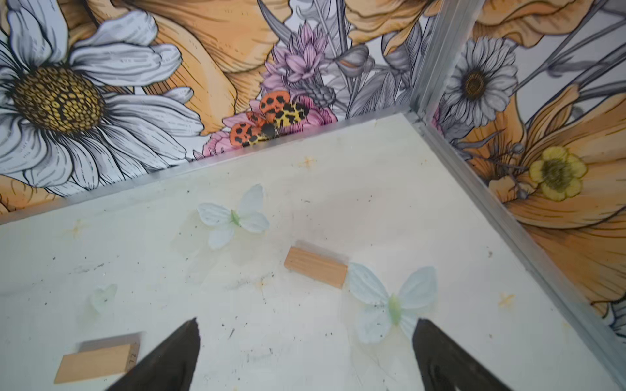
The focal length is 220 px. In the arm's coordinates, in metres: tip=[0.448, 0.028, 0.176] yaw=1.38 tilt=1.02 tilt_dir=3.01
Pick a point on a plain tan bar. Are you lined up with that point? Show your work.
Plain tan bar: at (315, 267)
Where the gripper would land if lowered straight down: (319, 344)
Offset right in the image ≈ -0.001 m
Offset up in the image ≈ 0.075 m
Image right, in the arm's axes = (cos(yaw), sin(yaw)) = (cos(1.38), sin(1.38)) = (0.190, 0.982)
Image up, in the arm's axes = (-sin(yaw), cos(yaw)) = (-0.982, 0.190)
Move = offset right × image right + offset up × image up = -0.001 × (0.190, 0.982) + 0.075 × (-0.982, 0.190) = (-0.074, 0.013) m
New position = tip + move = (0.448, 0.028) + (-0.074, 0.013) = (0.374, 0.041) m
Length of the move = √((-0.074)² + 0.013²) = 0.075 m
Lined up (within 0.02 m)? 0.075 ≥ 0.02, so no
